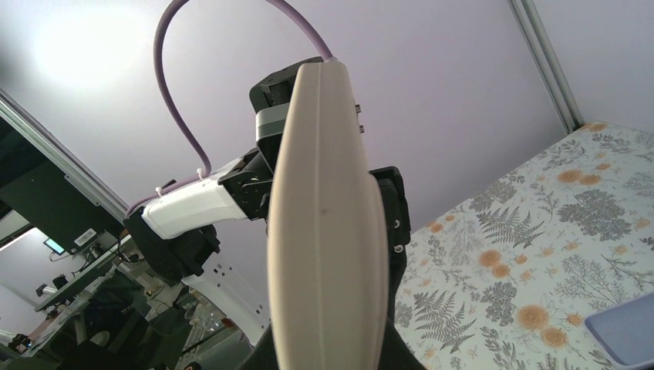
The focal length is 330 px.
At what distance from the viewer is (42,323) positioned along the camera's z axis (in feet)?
10.665

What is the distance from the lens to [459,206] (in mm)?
801

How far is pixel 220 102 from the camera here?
0.739 m

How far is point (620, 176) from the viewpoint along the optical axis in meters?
0.585

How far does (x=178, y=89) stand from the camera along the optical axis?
723 mm

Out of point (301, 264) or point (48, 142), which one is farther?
point (48, 142)

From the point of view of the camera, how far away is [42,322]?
326.4 centimetres

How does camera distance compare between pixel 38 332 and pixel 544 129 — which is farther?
pixel 38 332

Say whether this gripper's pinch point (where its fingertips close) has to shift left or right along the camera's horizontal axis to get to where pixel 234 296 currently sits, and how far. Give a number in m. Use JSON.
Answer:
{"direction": "left", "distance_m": 0.154}

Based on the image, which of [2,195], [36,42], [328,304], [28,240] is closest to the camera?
[328,304]

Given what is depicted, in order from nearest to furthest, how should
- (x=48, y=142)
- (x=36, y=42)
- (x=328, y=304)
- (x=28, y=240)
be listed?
(x=328, y=304), (x=36, y=42), (x=48, y=142), (x=28, y=240)

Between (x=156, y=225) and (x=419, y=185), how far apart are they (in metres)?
0.618

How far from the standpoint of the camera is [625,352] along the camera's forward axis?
15.31 inches

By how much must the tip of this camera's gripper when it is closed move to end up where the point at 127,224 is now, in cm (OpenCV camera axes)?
(-27.7, 1.6, 35.5)

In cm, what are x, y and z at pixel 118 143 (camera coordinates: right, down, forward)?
(-48.8, -10.3, 76.3)

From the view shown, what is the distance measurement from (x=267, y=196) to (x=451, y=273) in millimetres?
484

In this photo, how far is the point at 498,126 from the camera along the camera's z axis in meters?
0.797

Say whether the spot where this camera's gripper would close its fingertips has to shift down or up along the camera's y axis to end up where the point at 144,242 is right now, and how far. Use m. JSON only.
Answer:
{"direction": "down", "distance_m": 0.042}

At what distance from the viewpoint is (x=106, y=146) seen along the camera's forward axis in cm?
76.4

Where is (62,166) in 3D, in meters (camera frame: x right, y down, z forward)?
(-0.619, -0.049, 0.764)

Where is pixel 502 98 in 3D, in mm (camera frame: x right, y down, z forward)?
(408, -211, 772)

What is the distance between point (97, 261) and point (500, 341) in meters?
1.123

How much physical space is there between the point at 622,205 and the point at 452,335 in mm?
353

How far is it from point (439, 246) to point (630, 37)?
0.489 meters

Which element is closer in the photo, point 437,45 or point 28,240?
point 437,45

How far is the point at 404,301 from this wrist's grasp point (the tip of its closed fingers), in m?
0.630

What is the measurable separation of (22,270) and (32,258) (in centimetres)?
17.1
